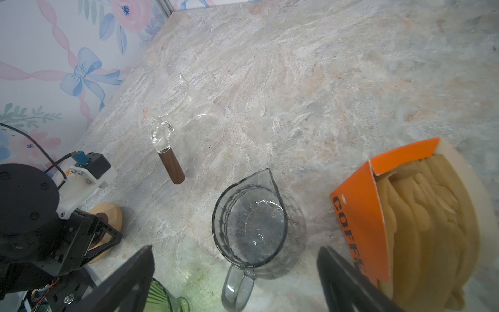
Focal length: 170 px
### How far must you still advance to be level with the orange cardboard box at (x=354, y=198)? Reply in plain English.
6.8 centimetres forward.

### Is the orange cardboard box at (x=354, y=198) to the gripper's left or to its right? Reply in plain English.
Looks like right.

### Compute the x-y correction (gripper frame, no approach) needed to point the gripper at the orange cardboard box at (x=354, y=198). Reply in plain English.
Shift 11.4 centimetres right and 2.1 centimetres down.

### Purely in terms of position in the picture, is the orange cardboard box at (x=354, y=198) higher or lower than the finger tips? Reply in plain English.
In the picture, the orange cardboard box at (x=354, y=198) appears higher than the finger tips.

